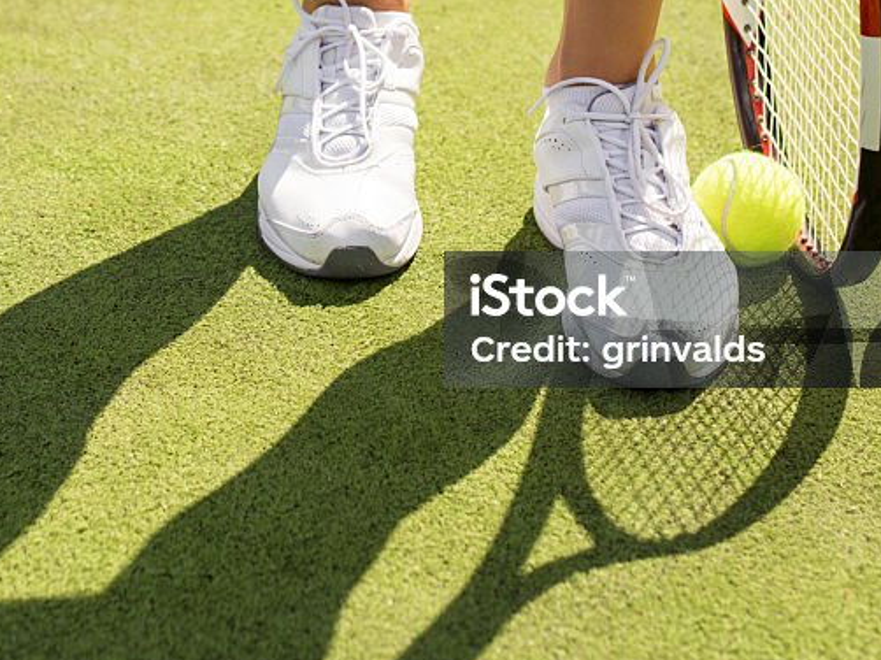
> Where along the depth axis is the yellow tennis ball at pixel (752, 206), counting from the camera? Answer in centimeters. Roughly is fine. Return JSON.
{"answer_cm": 134}
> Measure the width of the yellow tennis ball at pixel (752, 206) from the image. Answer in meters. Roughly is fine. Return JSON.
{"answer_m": 0.07}
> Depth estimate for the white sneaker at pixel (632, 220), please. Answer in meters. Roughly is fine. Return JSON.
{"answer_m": 1.33}
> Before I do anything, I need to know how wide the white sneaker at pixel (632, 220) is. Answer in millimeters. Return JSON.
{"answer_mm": 81}
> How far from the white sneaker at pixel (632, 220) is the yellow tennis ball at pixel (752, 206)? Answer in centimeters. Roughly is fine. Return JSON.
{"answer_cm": 7}
